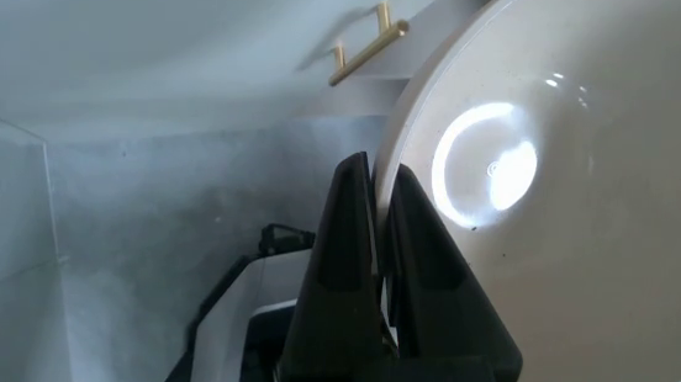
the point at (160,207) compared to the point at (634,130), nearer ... point at (634,130)
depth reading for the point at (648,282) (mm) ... 151
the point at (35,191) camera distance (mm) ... 688
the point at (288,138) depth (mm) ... 945
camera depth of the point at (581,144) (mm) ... 163
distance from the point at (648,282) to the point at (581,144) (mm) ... 58
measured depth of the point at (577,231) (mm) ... 167
